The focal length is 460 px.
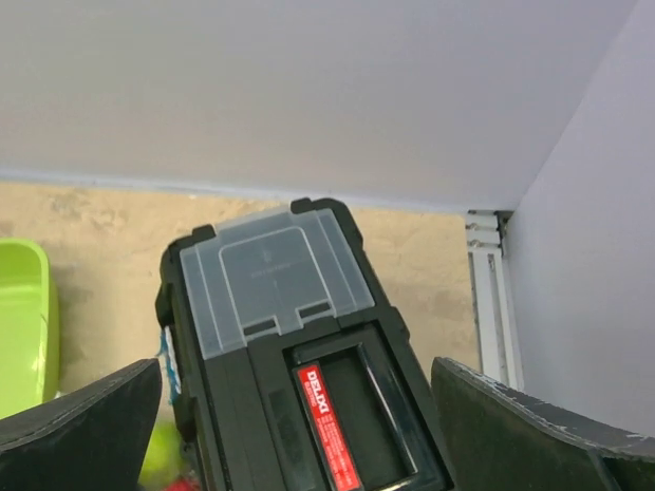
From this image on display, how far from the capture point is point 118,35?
510 mm

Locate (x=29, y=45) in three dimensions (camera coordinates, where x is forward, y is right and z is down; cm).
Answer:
(52.7, -35.8, -24.0)

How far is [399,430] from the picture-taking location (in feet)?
1.05

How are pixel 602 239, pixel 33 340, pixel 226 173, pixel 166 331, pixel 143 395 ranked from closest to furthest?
1. pixel 143 395
2. pixel 166 331
3. pixel 602 239
4. pixel 33 340
5. pixel 226 173

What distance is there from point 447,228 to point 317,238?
0.34 metres

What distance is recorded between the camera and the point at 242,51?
51.8 centimetres

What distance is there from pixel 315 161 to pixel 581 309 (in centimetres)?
37.7

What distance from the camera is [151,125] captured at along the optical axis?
615mm

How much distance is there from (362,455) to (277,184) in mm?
463

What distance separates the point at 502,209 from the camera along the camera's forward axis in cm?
71.5

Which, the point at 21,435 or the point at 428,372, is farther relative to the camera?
the point at 428,372

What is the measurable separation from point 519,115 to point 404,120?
137mm

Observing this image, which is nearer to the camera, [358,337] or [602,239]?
[358,337]

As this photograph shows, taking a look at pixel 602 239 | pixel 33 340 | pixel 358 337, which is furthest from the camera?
pixel 33 340

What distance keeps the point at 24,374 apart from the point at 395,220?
0.53 meters

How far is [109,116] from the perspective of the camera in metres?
0.61

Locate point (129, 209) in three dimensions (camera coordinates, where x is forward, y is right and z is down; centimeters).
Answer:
(68.2, -30.3, -5.5)

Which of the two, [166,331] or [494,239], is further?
[494,239]

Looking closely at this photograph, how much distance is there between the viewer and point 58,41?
51.9 centimetres

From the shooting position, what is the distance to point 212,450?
1.009ft

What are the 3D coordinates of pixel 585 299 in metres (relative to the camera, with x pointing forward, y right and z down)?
(0.487, 0.267, 0.056)

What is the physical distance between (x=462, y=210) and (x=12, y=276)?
0.65 metres

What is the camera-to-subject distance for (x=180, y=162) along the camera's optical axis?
2.201 ft
